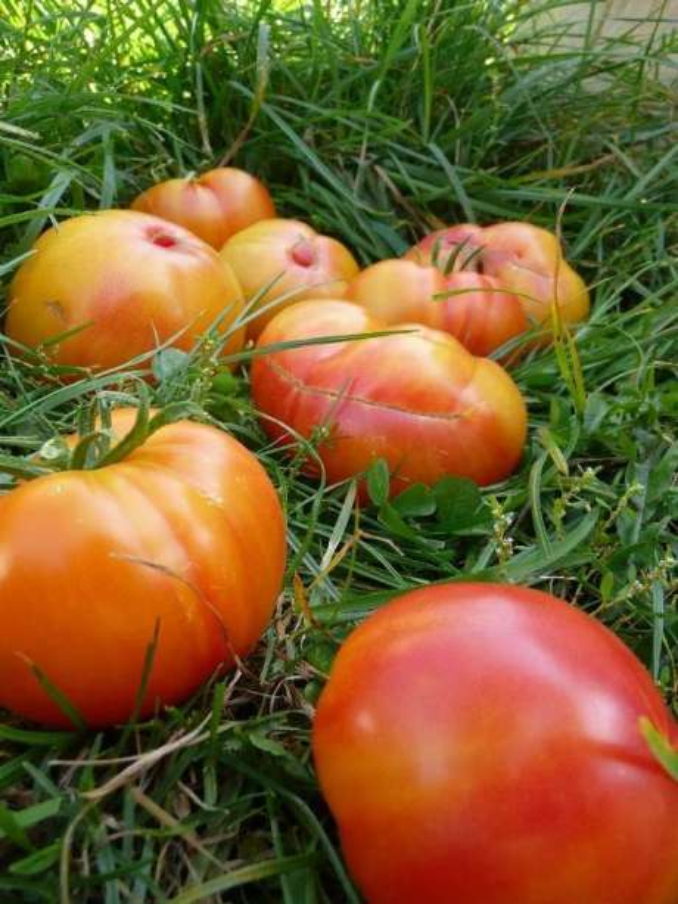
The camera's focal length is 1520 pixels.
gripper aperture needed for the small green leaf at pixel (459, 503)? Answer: 1.7 centimetres
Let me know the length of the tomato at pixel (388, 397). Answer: 9.7 centimetres
